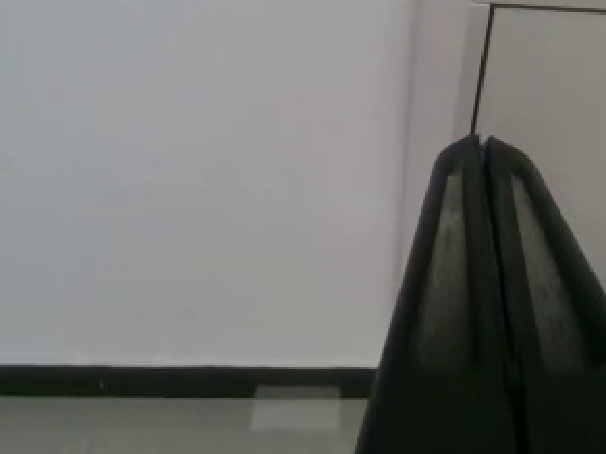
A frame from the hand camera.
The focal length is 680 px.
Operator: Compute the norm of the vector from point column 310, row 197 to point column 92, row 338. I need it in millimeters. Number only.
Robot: 303
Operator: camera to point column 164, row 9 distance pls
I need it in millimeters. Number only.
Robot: 503
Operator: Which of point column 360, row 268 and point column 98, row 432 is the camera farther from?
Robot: point column 98, row 432
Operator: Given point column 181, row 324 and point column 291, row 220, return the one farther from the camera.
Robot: point column 181, row 324
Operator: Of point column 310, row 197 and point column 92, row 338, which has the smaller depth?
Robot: point column 310, row 197
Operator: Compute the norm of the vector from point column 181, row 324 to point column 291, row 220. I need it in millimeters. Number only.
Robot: 190
